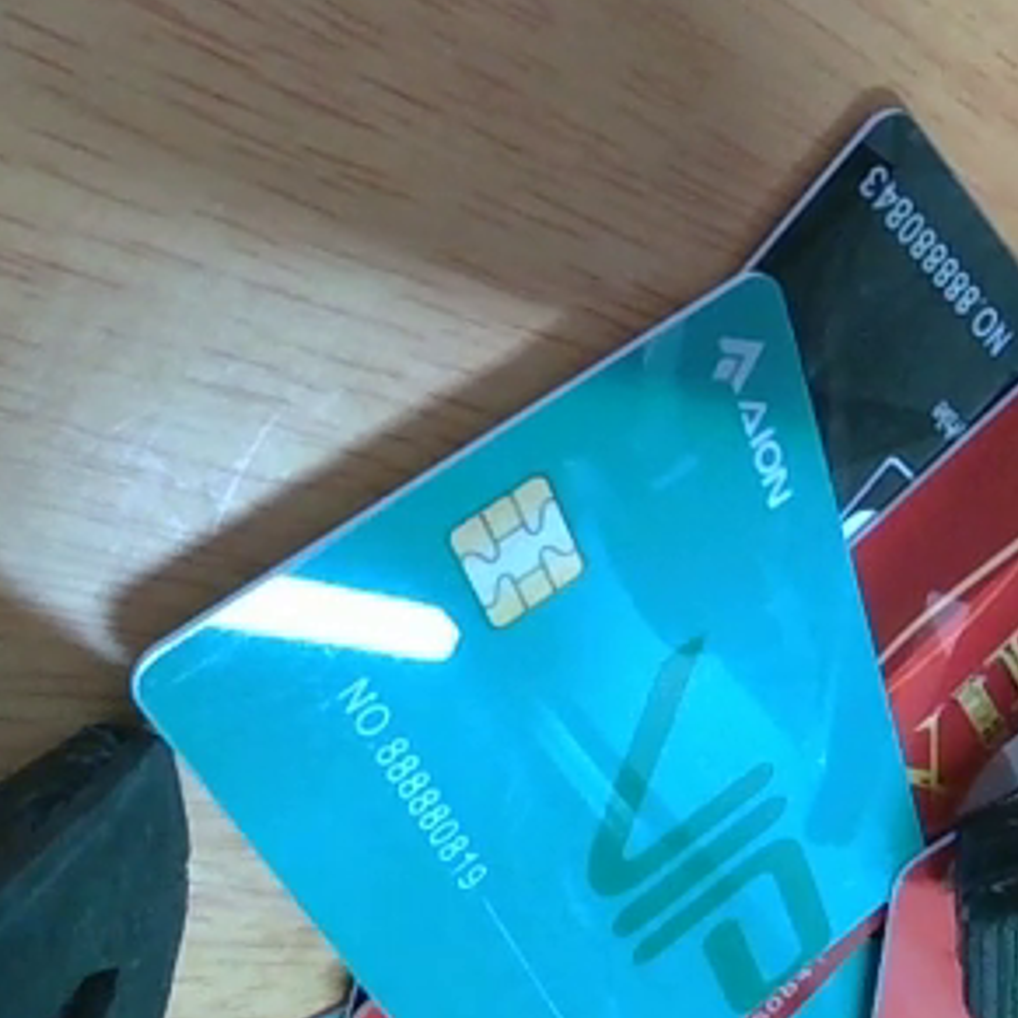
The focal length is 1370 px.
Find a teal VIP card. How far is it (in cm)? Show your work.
Location: (550, 739)
Opposite edges: (324, 930), (851, 579)
Size in pixels = √((851 − 324)² + (930 − 579)²) = 633 px
Actual size ≈ 5.4 cm
Depth = focal length × actual size ÷ size in pixels = 1370 × 5.4 ÷ 633 = 11.7 cm
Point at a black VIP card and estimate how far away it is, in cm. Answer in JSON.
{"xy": [918, 313], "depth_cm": 11.6}
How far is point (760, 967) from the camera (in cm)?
14.4
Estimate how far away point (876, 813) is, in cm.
14.2
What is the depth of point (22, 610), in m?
0.086
